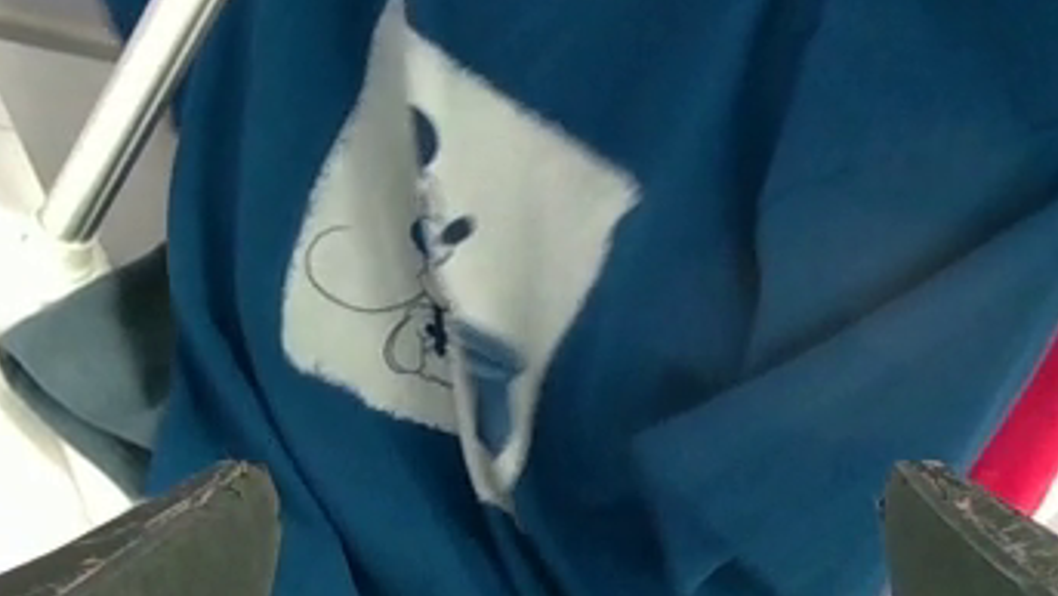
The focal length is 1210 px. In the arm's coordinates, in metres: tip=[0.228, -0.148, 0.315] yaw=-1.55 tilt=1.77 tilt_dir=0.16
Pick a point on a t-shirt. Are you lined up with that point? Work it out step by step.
T-shirt: pixel (618, 211)
Going straight down, the gripper lands: below the picture
Gap right in the picture ≈ 0.086 m
Gap up in the picture ≈ 0.315 m
Picture right, in the arm's axes = (cos(yaw), sin(yaw)) = (cos(-1.55), sin(-1.55)) = (0.021, -1.000)
Picture up, in the arm's axes = (-sin(yaw), cos(yaw)) = (1.000, 0.021)
Move = gap right * picture right + gap up * picture up = 0.086 * (0.021, -1.000) + 0.315 * (1.000, 0.021) = (0.317, -0.079) m
Goal = tip + move = (0.228, -0.148) + (0.317, -0.079) = (0.545, -0.227) m
Distance to move = sqrt(0.317^2 + (-0.079)^2) = 0.327 m
Lined up (within 0.02 m)? 0.327 >= 0.02, so no
